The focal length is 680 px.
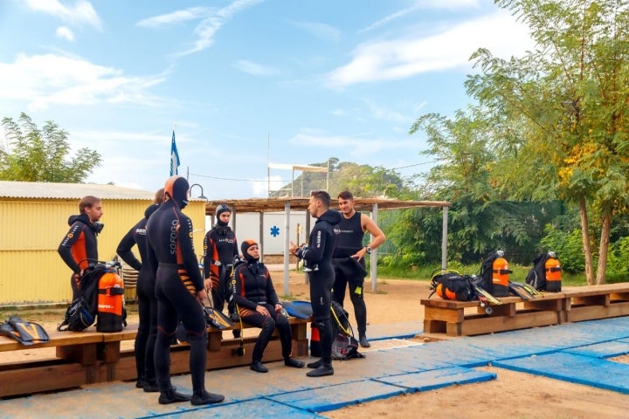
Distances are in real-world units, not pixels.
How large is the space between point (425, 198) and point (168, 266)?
22.9 m

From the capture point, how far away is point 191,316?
4945 mm

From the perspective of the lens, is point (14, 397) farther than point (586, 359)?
No

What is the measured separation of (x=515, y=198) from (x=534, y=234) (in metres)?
1.55

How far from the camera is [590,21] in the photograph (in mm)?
15859

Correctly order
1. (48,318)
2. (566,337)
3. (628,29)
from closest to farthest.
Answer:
(566,337) < (48,318) < (628,29)

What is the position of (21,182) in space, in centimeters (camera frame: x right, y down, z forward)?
(-672, -61, 1552)

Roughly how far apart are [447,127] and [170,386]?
24558 mm

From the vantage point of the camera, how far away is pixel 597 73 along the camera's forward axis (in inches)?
626

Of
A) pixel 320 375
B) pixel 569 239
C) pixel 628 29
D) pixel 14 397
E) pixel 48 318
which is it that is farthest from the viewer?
pixel 569 239

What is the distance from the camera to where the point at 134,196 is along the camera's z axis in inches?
560

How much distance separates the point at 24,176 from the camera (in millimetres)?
24281

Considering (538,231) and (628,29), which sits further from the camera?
(538,231)

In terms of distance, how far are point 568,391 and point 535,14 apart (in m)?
13.0

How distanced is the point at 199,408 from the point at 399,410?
4.82 ft

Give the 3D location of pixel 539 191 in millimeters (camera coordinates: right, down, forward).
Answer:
(5609, -447, 16875)

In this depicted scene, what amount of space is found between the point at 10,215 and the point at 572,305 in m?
10.2

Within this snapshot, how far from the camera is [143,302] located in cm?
548

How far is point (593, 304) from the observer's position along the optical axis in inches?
429

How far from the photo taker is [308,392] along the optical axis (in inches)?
213

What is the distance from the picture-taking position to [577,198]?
54.5 ft

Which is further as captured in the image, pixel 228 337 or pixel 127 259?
pixel 228 337

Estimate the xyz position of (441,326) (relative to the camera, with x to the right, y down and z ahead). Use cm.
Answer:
(165, 152, 877)
